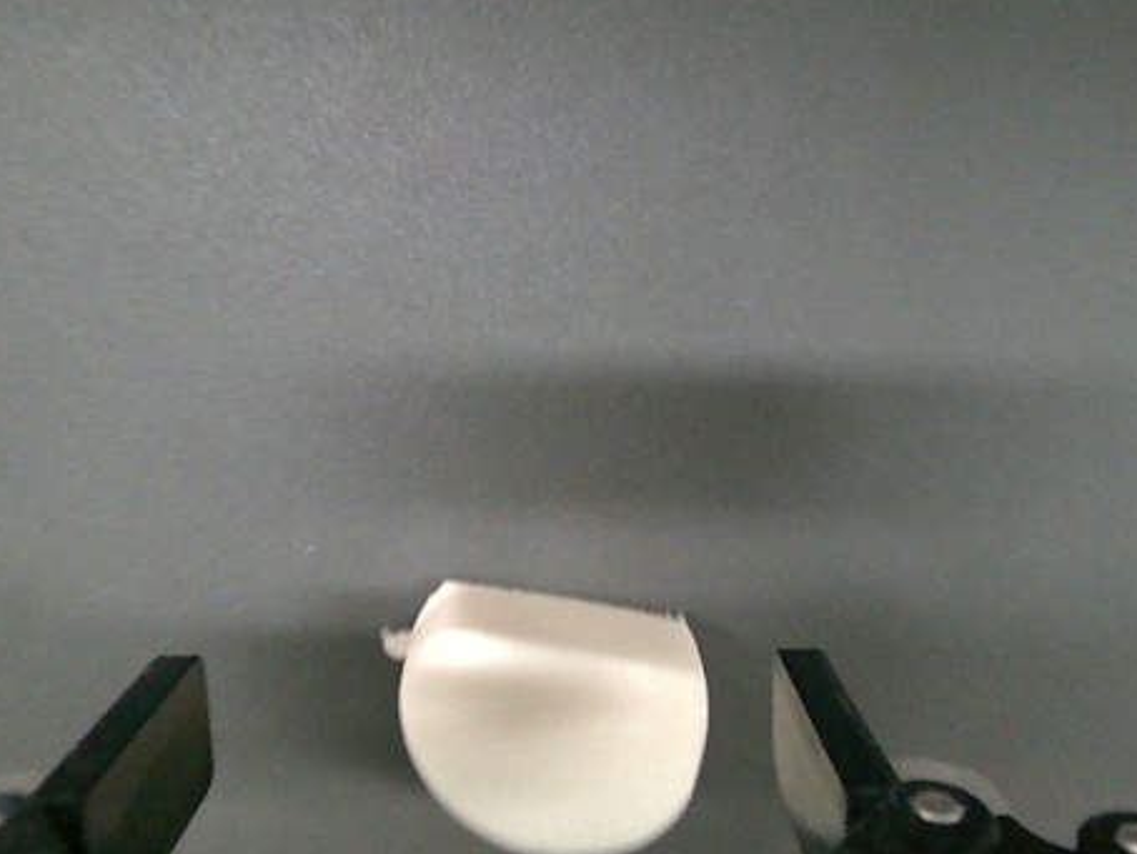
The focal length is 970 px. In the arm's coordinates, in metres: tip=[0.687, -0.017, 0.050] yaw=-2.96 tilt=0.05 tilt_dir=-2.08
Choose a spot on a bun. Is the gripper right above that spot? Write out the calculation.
Bun: at (554, 717)
Spot straight below the gripper: (499, 656)
Error right in the picture ≈ 0.011 m
Error up in the picture ≈ -0.011 m
Picture right, in the arm's axes = (cos(yaw), sin(yaw)) = (cos(-2.96), sin(-2.96)) = (-0.984, -0.181)
Picture up, in the arm's axes = (-sin(yaw), cos(yaw)) = (0.181, -0.984)
Move = error right × picture right + error up × picture up = 0.011 × (-0.984, -0.181) + (-0.011) × (0.181, -0.984) = (-0.013, 0.009) m
Target = tip + move = (0.687, -0.017) + (-0.013, 0.009) = (0.674, -0.008) m
Length of the move = √((-0.013)² + 0.009²) = 0.016 m
Lined up (within 0.02 m)? 0.016 < 0.02, so yes
